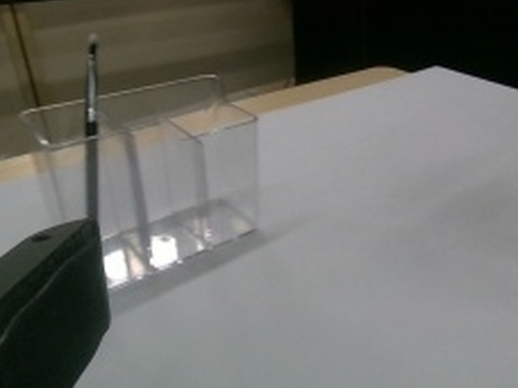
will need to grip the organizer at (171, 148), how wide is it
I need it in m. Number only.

0.126

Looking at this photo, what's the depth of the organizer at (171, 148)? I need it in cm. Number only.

28.3

